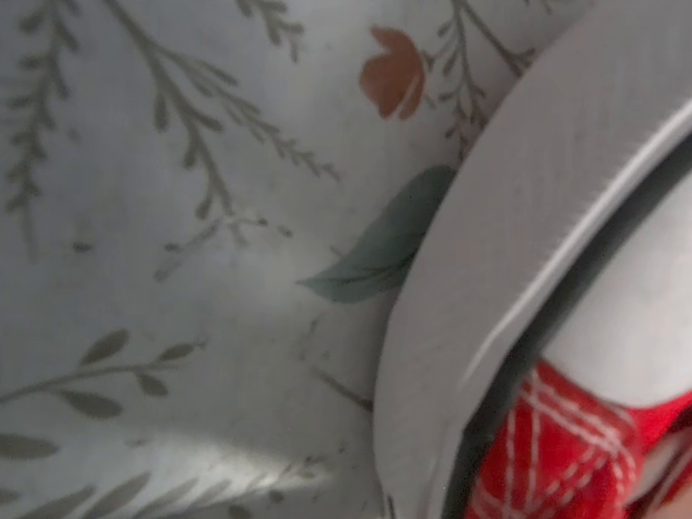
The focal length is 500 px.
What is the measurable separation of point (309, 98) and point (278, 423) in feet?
0.16

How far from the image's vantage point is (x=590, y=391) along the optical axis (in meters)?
0.06

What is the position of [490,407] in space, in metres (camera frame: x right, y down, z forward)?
(0.019, 0.018, 0.062)

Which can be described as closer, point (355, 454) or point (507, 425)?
point (507, 425)

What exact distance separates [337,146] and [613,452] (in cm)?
5.7

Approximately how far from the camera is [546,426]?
60 mm

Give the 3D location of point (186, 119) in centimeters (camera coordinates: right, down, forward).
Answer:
(-1.9, -1.6, 7.2)

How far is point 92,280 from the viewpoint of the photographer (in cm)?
7.3

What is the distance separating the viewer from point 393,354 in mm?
82

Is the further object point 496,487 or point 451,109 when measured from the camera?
point 451,109

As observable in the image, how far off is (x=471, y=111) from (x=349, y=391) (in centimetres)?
5.1

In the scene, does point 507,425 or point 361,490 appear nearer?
point 507,425

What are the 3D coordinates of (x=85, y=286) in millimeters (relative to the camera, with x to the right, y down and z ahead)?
(-31, 4, 73)

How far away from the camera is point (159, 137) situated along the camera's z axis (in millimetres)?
71

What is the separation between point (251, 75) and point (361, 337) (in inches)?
1.64

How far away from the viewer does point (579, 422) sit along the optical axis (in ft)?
0.20

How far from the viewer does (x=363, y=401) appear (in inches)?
3.72

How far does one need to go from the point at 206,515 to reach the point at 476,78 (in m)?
0.08

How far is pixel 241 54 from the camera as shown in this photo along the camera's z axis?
0.07 meters

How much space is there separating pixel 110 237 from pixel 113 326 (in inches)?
0.44

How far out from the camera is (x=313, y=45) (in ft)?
0.24
